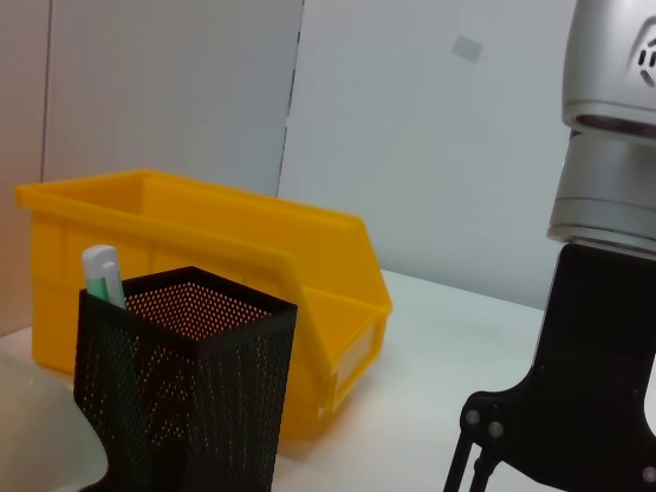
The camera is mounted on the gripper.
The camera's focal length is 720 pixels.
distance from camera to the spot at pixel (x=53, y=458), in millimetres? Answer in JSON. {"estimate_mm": 311}
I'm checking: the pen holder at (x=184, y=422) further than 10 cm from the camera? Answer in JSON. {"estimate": true}
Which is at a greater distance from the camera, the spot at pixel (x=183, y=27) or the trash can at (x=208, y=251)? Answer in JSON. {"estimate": "spot at pixel (x=183, y=27)"}
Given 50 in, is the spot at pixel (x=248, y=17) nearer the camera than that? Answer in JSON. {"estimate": true}
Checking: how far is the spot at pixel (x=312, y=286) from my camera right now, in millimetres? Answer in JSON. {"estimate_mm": 525}
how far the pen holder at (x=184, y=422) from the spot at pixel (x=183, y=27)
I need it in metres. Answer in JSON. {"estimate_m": 0.433}
